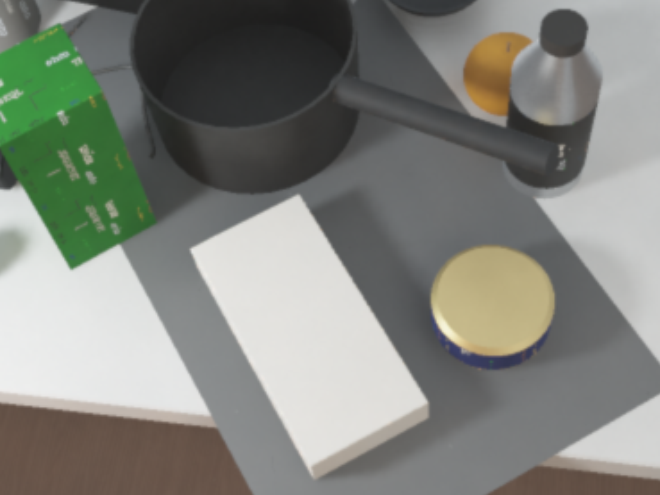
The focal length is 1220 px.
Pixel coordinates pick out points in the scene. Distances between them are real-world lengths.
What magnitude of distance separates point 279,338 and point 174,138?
17.5 cm

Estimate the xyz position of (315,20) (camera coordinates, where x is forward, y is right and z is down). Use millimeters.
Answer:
(988, -12, -184)

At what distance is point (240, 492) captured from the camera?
154.4cm

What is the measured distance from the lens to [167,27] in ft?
3.16

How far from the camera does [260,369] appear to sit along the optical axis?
847mm

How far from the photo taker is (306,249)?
0.89 metres

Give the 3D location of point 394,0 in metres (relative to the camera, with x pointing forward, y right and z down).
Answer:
(0.991, 0.052, -0.200)

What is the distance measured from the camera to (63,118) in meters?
0.78

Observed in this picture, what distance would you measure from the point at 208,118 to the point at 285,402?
0.26 m

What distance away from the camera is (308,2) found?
97.4 centimetres

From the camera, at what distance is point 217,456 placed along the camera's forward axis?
156.7 cm

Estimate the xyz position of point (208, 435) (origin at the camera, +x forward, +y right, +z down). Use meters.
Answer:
(1.581, -0.157, 0.242)

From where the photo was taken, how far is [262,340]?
0.86 m

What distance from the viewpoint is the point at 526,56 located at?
2.700 feet
